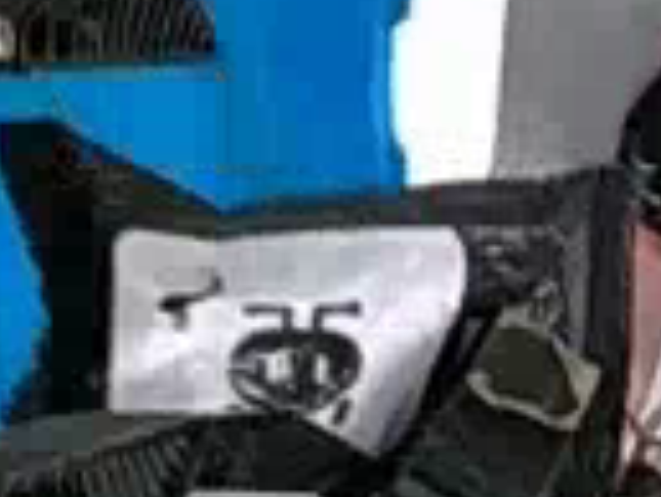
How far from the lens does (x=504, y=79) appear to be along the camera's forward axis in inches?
103.24

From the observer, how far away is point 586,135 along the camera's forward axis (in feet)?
10.613

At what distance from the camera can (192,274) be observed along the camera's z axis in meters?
0.211

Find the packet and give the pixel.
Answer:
(294,340)

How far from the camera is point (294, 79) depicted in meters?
0.555

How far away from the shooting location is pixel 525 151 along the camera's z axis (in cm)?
295.8

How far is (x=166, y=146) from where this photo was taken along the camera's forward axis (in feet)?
1.849

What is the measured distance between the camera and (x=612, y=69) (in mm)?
3098

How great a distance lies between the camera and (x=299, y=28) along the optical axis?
526 millimetres
